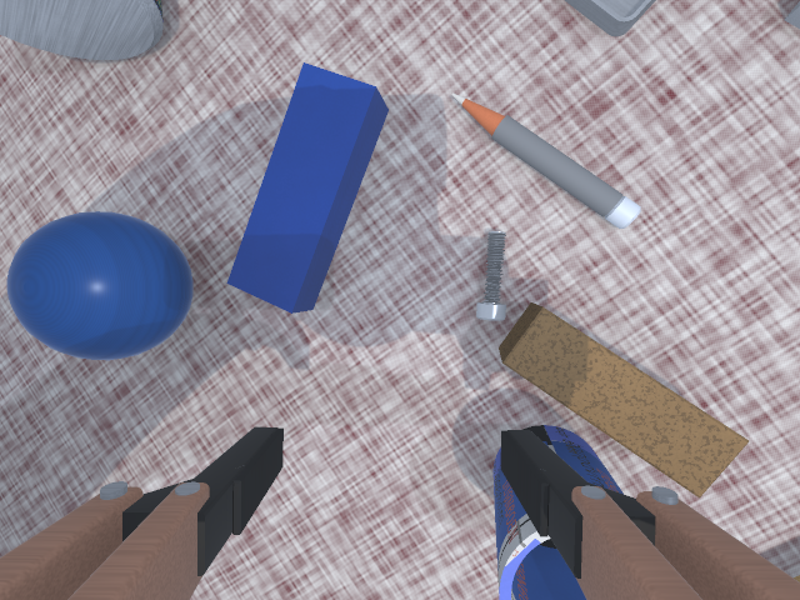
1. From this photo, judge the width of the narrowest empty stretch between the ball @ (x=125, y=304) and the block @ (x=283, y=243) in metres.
0.020
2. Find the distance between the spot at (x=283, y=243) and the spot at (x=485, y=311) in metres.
0.093
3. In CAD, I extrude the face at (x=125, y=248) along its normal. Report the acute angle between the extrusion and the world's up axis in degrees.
64
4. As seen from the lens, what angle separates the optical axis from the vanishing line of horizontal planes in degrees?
78
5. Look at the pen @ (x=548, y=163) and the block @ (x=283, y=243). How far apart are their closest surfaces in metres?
0.029
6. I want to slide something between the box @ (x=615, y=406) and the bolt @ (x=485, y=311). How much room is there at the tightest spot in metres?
0.005
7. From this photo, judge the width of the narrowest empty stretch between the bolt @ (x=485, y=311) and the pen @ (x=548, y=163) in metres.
0.028
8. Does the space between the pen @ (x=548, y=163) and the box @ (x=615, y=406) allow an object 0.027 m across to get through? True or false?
true
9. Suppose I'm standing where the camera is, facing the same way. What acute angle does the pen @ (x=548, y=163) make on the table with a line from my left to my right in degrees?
38
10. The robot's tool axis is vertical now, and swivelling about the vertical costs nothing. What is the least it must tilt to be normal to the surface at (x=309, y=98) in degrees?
0
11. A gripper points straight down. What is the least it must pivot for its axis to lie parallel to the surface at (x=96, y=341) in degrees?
38
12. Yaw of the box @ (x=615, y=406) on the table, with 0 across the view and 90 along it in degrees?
34
